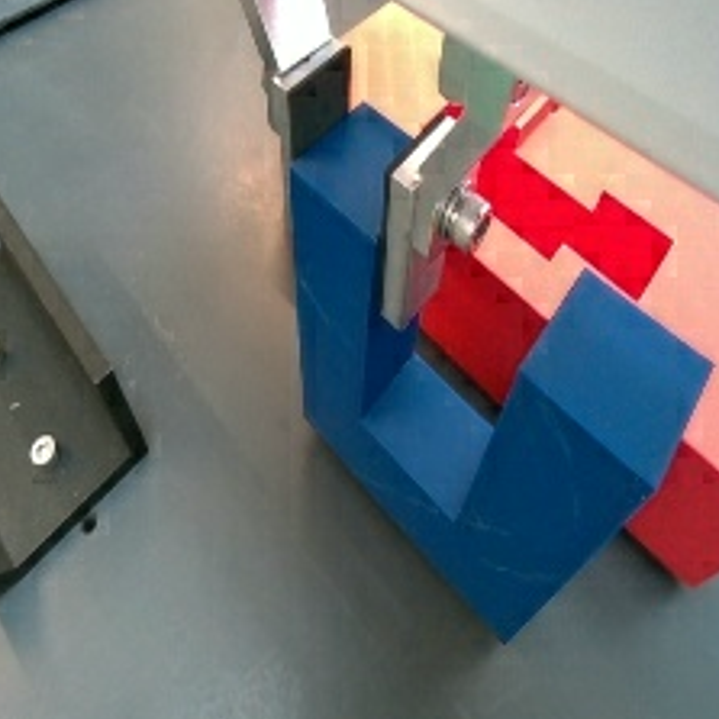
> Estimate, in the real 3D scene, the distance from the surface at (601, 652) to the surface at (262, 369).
0.160 m
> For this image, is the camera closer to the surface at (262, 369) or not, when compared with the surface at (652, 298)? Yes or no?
no
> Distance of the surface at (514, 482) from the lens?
0.129 m
